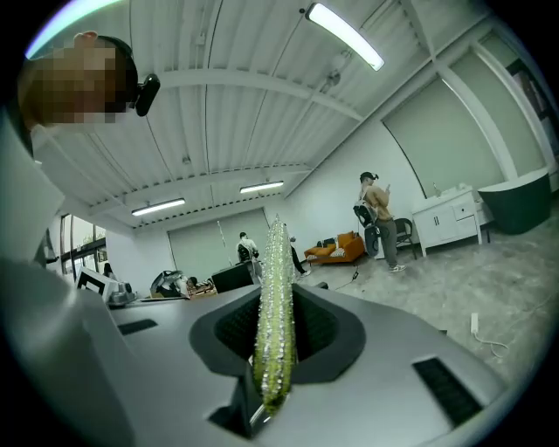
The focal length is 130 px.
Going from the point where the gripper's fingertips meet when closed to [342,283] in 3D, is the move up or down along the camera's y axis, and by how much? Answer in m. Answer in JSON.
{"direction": "down", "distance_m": 1.146}

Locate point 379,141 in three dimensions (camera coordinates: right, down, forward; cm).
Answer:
(208.2, -163.3, 211.2)

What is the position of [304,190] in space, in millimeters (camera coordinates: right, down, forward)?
(851, -1014, 4457)

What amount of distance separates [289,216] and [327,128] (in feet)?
11.425

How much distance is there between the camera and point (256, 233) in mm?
4807

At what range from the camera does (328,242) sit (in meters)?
3.926

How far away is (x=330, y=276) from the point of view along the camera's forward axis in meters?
2.751

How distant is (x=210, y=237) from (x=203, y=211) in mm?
940

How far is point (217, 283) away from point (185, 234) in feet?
12.450

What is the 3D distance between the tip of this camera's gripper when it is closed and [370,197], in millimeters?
2113

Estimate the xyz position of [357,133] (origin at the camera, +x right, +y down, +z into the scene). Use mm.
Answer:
(1788, -1998, 2435)

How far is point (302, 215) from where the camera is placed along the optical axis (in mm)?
4781

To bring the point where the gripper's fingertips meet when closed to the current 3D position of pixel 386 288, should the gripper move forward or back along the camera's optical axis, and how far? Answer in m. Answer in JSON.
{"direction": "forward", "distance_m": 1.310}

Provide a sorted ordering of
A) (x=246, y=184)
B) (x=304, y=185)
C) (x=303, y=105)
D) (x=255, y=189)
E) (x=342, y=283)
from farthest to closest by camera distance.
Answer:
(x=304, y=185), (x=246, y=184), (x=255, y=189), (x=342, y=283), (x=303, y=105)

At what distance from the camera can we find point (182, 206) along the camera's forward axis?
3321mm

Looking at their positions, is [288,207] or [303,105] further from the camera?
[288,207]

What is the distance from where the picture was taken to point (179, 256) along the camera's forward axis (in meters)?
3.617

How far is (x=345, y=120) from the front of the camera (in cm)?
225.3

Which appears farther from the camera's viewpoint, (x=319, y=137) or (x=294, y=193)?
(x=294, y=193)

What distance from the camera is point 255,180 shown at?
3726 mm

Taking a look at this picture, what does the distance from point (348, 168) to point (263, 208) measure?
130.32 inches

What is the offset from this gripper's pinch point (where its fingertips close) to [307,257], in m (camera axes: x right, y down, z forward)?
(0.888, 1.162, 4.025)

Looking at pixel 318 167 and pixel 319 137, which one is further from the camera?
pixel 318 167

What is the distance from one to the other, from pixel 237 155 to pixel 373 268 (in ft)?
11.321

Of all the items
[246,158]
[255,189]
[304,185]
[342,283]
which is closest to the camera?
[342,283]

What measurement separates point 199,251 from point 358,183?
5055 millimetres

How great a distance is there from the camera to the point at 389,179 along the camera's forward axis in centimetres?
215.3
